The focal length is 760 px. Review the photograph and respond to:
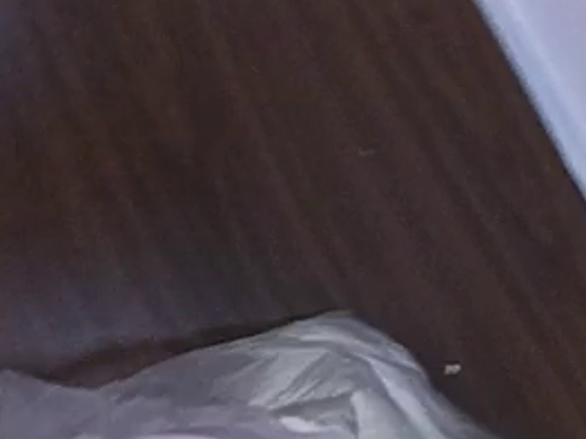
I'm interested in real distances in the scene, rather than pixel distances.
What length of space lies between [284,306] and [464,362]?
0.383ft

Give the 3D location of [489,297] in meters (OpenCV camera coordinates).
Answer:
(0.120, 0.049, 0.457)

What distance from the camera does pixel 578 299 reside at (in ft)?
1.584

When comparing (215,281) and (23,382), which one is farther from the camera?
(215,281)

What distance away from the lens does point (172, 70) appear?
16.39 inches

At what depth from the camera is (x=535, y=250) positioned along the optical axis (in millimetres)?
478

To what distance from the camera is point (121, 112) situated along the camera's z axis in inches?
15.72

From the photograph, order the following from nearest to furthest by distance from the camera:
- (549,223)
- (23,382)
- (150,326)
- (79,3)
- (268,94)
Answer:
(23,382) → (150,326) → (79,3) → (268,94) → (549,223)

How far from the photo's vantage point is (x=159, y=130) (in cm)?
40.5

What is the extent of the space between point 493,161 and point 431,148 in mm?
48

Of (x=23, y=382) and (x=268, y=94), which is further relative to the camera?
(x=268, y=94)

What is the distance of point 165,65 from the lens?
0.415 m

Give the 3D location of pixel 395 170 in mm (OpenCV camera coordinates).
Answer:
(62, -30, 454)

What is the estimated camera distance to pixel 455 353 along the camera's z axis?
1.437ft

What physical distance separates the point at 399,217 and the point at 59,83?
21.0cm

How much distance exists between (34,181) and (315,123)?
0.165 meters

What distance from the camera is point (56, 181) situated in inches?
14.86

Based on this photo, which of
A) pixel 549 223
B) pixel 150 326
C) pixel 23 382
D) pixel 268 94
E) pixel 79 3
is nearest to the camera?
pixel 23 382

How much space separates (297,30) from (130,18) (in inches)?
4.08

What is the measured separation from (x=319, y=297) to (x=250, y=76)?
5.19 inches

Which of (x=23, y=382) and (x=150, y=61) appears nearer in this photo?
(x=23, y=382)

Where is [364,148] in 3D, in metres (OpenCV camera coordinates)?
(0.043, -0.043, 0.450)

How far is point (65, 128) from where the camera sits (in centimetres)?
38.6
